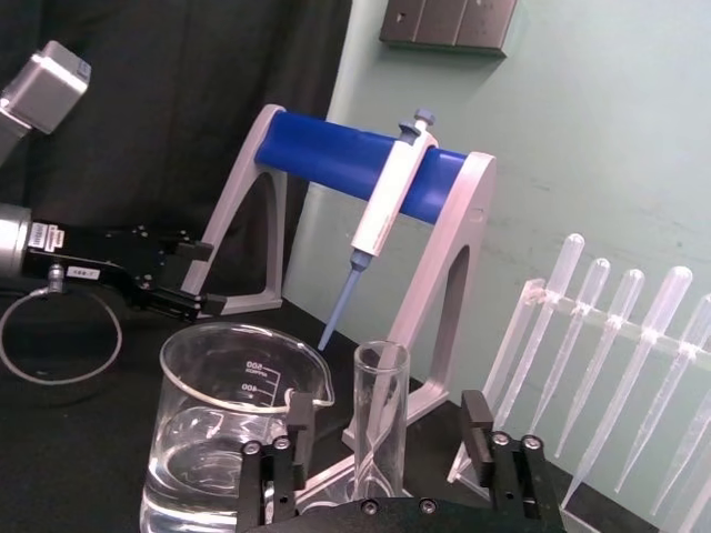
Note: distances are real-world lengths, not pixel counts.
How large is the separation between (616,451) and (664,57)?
595 mm

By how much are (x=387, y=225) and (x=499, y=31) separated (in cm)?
53.3

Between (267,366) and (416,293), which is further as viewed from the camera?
(416,293)

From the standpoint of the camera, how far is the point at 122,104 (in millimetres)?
705

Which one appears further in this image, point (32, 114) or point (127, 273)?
point (127, 273)

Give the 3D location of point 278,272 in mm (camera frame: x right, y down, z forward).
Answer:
(-111, 7, 636)

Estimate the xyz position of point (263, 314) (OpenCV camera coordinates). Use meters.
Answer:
(-0.129, 0.068, 0.624)

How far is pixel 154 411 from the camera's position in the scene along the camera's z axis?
36.4 centimetres

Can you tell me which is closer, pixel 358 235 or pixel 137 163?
pixel 358 235

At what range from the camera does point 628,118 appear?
650 millimetres

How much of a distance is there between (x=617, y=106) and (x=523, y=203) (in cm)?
19.6

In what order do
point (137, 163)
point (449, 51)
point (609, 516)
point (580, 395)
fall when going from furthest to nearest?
point (449, 51), point (137, 163), point (609, 516), point (580, 395)

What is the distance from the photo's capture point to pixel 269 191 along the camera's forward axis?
22.86 inches

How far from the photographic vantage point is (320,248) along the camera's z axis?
3.418ft

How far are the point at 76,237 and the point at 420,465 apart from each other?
35.4cm

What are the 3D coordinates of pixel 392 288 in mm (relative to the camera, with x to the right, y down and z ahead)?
(80, 44, 924)

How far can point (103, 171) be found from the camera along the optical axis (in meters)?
0.727

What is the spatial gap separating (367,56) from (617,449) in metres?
0.867

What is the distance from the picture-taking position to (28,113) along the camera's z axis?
255 mm

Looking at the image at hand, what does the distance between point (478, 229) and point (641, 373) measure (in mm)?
449

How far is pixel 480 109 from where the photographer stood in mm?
788

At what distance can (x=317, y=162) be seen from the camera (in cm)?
47.3

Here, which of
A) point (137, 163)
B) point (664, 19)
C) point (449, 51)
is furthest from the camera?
point (449, 51)
